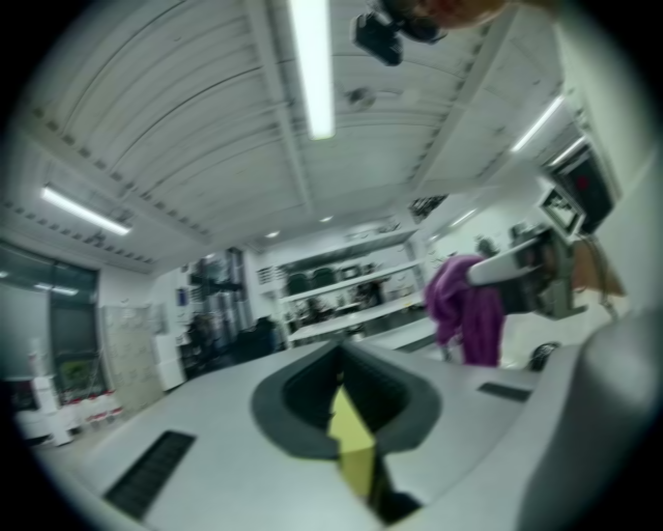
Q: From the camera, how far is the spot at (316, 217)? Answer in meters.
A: 2.6 m
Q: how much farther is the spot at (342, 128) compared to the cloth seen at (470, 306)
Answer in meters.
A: 1.2 m
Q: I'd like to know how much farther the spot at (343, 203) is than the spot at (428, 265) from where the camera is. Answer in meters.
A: 0.4 m
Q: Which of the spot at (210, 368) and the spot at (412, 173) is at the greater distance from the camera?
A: the spot at (210, 368)
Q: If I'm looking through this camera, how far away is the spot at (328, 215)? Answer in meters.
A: 2.6 m
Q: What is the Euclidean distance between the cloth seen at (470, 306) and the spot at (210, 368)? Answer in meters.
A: 5.0 m
